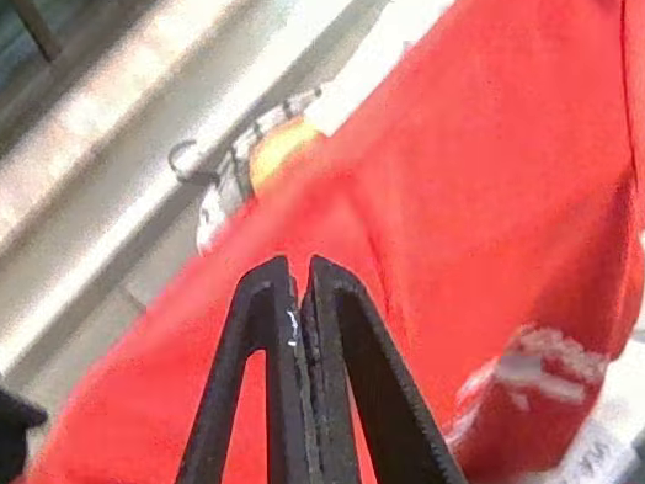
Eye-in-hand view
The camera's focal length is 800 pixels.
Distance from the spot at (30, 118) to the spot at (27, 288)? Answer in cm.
approx 22.6 cm
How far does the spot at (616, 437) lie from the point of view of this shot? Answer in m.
About 0.795 m.
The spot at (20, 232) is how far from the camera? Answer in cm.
Roughly 97.9 cm from the viewpoint.
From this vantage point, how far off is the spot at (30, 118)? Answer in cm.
Somewhere near 103.1 cm.
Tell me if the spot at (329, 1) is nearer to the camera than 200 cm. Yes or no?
Yes.
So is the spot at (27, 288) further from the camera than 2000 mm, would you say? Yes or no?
No.
